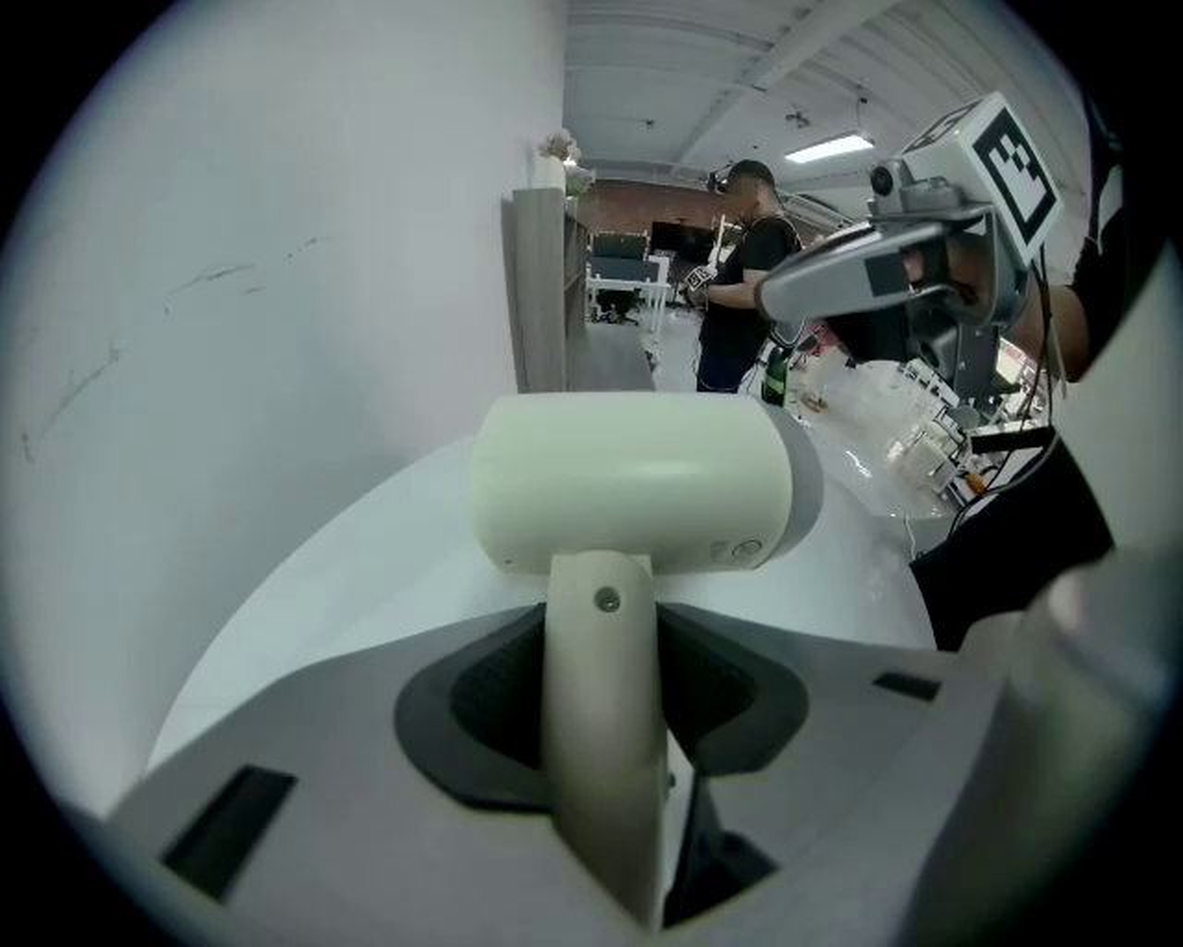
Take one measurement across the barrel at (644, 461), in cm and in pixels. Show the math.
True span ≈ 5.6 cm
Edge pixels: (644, 393), (646, 556)
Apparent span = √((646 − 644)² + (556 − 393)²) = 163 px
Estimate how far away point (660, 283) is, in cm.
275.0
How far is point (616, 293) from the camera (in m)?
3.183
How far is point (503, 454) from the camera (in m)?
0.085
